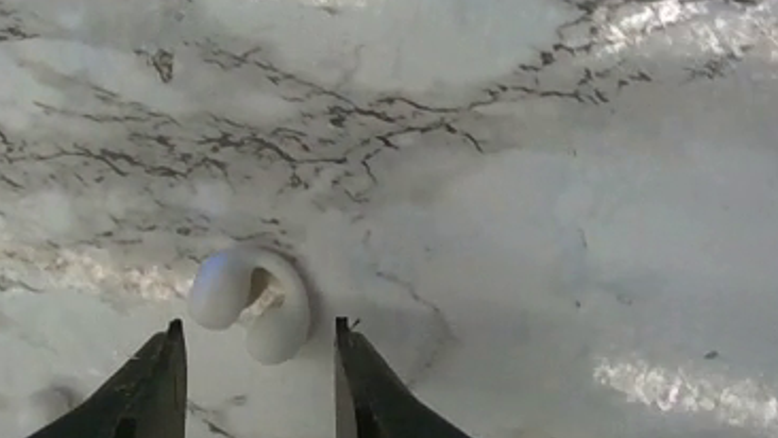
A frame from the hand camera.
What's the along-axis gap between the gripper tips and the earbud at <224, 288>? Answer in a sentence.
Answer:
The approach depth from the fingertips to the earbud at <224, 288> is about 35 millimeters.
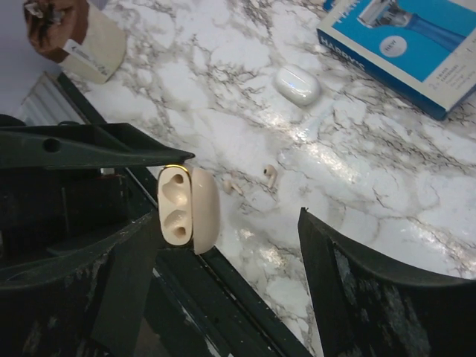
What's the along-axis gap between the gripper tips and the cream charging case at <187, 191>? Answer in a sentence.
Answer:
The approach depth from the fingertips to the cream charging case at <187, 191> is about 29 millimeters.
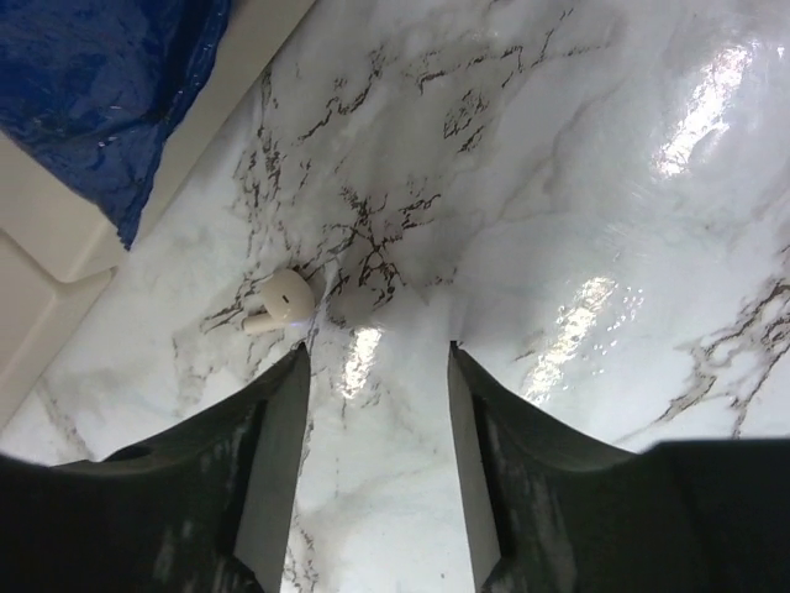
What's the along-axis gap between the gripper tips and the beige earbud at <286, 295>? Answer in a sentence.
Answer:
The approach depth from the fingertips to the beige earbud at <286, 295> is about 17 millimeters.
